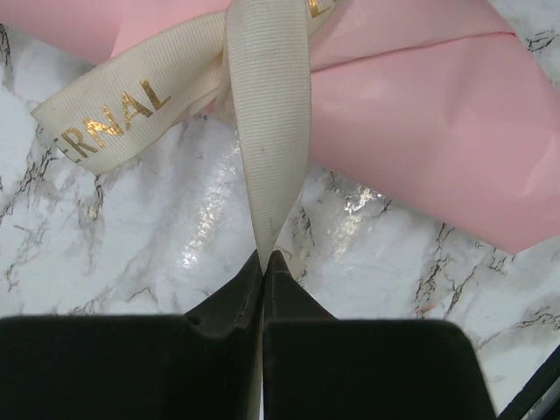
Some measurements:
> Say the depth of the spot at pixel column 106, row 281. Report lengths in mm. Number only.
208
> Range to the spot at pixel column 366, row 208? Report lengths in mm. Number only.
194
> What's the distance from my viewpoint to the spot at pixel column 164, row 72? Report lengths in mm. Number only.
100
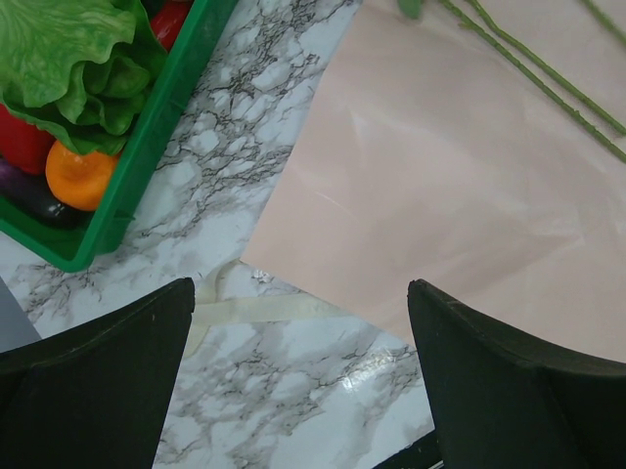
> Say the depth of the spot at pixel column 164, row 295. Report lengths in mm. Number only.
124
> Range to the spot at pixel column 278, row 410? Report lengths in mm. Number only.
385
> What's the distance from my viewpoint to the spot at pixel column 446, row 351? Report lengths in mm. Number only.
108
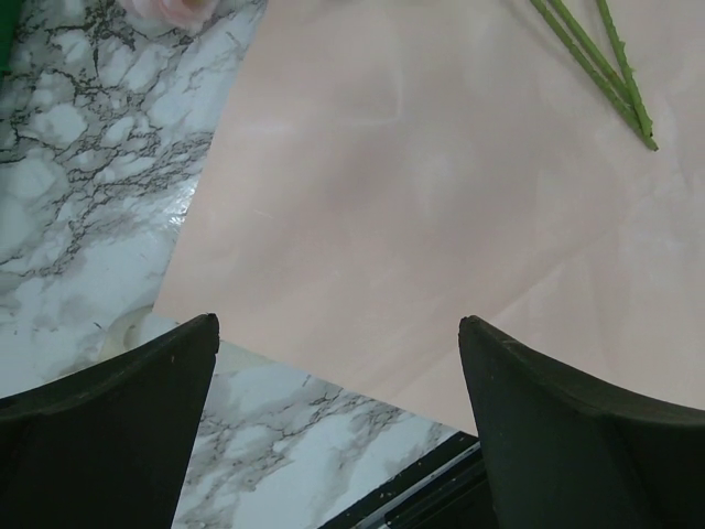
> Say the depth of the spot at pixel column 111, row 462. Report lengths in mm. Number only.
85
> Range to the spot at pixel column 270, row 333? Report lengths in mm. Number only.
319
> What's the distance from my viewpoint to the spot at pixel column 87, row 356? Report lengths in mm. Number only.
314
